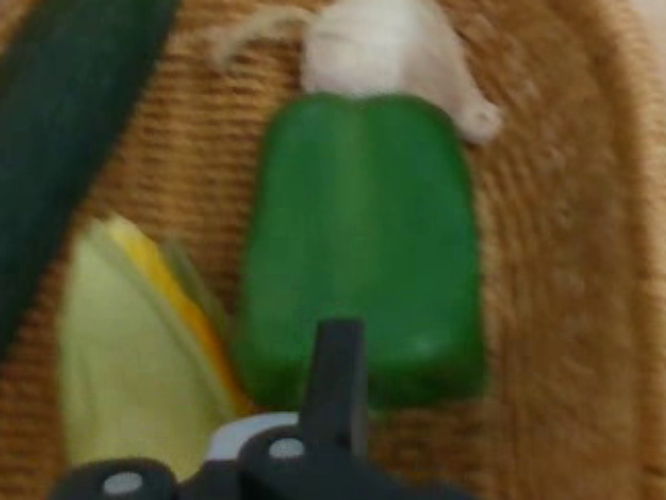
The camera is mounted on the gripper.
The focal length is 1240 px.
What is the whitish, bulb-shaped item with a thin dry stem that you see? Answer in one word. Garlic
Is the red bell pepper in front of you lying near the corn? The bell pepper near the corn is green, not red.
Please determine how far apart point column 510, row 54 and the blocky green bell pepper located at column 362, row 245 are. ~94 mm.
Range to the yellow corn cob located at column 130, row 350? ~307 mm.
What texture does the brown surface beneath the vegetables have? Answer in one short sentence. It has a woven, ridged texture like basketwork.
